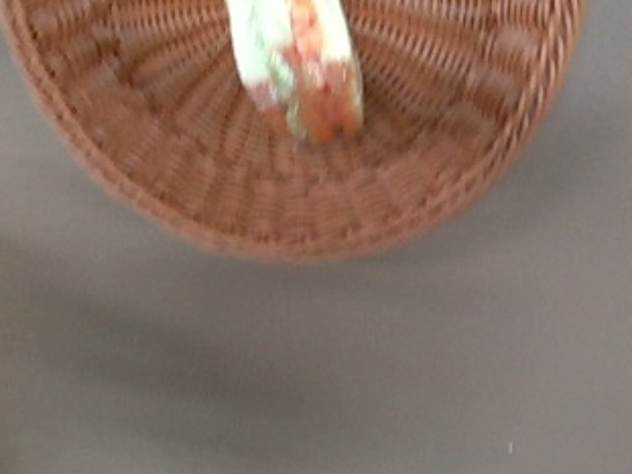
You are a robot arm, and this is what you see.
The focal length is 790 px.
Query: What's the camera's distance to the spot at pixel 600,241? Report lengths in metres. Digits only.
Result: 0.478
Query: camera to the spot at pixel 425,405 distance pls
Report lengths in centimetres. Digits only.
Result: 53.3
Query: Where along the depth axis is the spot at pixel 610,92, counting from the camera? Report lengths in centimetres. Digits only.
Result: 44.9
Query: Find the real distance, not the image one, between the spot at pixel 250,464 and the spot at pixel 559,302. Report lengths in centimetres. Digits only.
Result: 25.1
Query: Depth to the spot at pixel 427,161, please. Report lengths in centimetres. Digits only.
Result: 45.1
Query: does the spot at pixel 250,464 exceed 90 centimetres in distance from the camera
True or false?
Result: False
